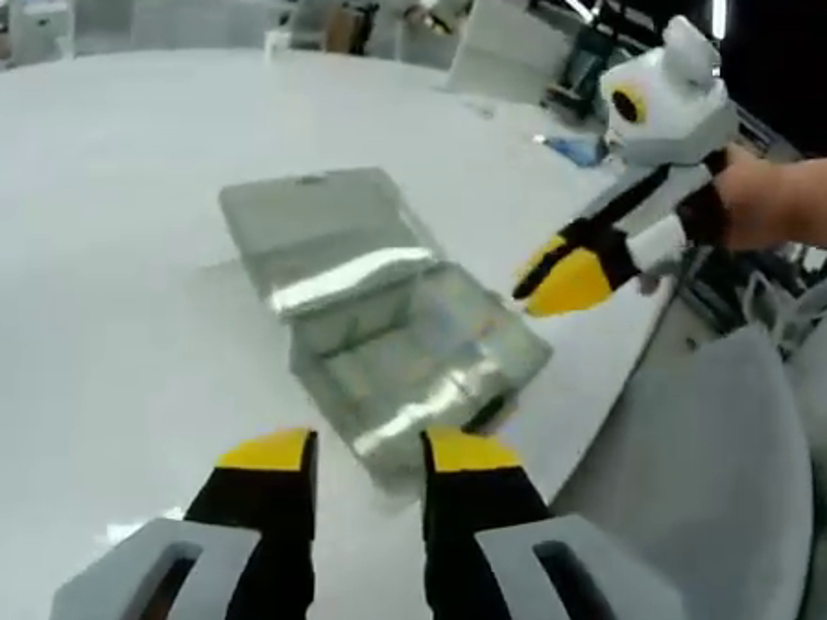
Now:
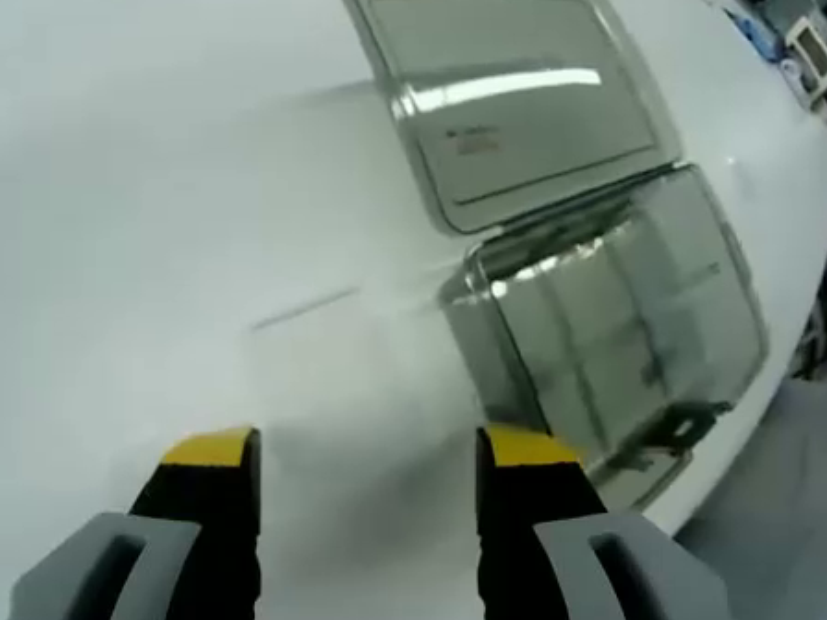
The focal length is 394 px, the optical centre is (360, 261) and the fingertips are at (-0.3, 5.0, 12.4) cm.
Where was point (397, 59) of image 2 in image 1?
[252, 244]
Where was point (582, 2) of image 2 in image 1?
[372, 185]
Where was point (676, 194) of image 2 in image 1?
[446, 282]
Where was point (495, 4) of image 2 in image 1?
[315, 195]
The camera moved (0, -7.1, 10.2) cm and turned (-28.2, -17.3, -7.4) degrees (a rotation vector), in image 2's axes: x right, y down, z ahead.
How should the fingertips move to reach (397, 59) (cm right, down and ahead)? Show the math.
Same point in image 1: (252, 244)
Lens distortion: too large to triangulate
Depth by eye ≈ 13.3 cm
Right of the camera ≈ 1.4 cm
Down from the camera ≈ -7.6 cm
From the fingertips = (right, down, depth) - fingertips = (1.4, -7.6, 13.3) - (-0.3, 5.0, 12.4) = (1.7, -12.6, 0.9) cm
Between the fingers? no
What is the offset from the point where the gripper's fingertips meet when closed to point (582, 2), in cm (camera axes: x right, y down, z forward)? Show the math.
Same point in image 1: (372, 185)
Lens distortion: too large to triangulate
Depth by eye ≈ 15.8 cm
Right of the camera ≈ 12.5 cm
Down from the camera ≈ -14.5 cm
From the fingertips = (right, down, depth) - fingertips = (12.5, -14.5, 15.8) - (-0.3, 5.0, 12.4) = (12.8, -19.5, 3.4) cm
Between the fingers? no
